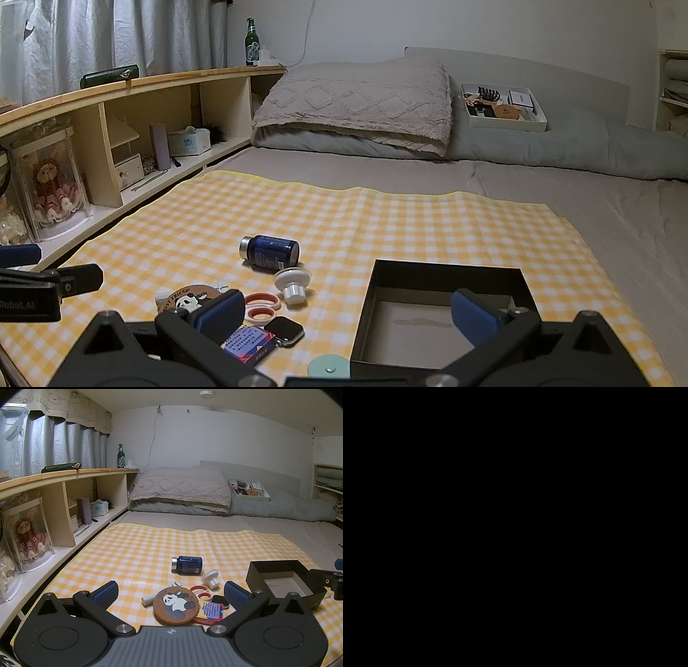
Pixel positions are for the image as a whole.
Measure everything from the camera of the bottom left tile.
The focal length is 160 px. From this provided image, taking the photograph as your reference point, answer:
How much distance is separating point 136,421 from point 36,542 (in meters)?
1.336

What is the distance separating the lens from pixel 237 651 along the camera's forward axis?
4.5 cm

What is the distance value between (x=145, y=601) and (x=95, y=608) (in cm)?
27.4

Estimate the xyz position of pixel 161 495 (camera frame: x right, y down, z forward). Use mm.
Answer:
(-55, -325, 1049)

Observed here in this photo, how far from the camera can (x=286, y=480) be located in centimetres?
126.6

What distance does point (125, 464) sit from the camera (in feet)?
4.196

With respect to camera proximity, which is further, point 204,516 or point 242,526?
point 204,516

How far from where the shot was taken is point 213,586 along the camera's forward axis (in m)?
0.408

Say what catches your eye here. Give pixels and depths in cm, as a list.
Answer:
- blue bottle (187,564): 47.1 cm
- white tube (150,598): 34.0 cm
- yellow checked mat (150,547): 62.4 cm
- small colourful box (211,611): 31.5 cm
- white knob (211,579): 41.4 cm
- round panda coaster (176,605): 31.5 cm

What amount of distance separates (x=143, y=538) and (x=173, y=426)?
44.57 inches

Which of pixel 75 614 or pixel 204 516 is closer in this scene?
pixel 75 614

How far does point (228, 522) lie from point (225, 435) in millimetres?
874

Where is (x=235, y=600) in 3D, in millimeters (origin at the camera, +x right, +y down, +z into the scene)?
(52, 45, 116)

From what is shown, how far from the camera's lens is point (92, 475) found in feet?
2.010

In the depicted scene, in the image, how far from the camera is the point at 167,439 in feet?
3.974

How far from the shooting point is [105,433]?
108.5cm

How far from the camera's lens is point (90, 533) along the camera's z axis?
0.652 metres
